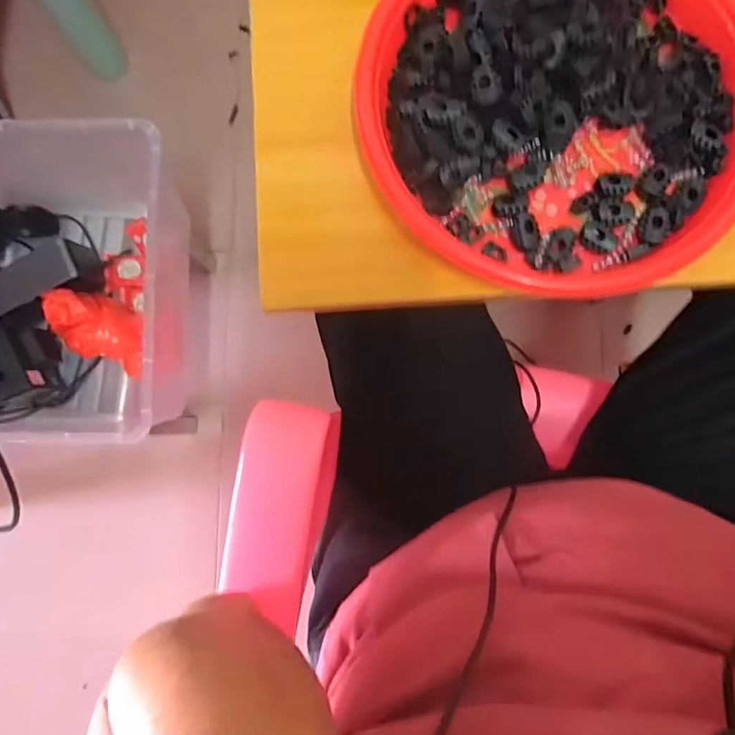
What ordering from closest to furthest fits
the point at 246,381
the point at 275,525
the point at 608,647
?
the point at 608,647 → the point at 275,525 → the point at 246,381

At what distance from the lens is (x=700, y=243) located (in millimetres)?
286

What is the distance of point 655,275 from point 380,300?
163mm

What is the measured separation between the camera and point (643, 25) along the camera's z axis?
0.33 metres

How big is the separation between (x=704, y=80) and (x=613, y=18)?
6.9cm

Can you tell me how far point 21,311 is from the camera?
585 millimetres

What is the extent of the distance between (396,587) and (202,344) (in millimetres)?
586

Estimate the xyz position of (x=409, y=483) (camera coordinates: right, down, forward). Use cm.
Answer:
(4.4, 12.0, 52.4)

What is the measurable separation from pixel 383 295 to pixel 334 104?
0.12 meters

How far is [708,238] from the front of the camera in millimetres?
288

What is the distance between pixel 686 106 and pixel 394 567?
0.34 m

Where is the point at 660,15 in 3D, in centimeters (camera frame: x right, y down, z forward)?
(18.9, -22.6, 32.6)

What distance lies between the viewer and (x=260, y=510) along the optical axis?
302 millimetres

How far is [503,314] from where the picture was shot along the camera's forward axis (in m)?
0.80

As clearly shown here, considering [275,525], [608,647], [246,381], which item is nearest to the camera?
[608,647]

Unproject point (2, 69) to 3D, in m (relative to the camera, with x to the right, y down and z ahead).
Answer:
(-0.652, -0.535, 0.955)

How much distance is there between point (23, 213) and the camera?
626mm

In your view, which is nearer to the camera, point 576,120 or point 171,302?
point 576,120

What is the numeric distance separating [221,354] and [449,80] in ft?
2.02

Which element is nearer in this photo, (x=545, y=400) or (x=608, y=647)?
(x=608, y=647)

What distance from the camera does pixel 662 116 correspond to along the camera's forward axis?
1.011ft

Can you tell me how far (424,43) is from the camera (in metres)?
0.31

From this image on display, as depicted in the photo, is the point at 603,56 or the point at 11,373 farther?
the point at 11,373
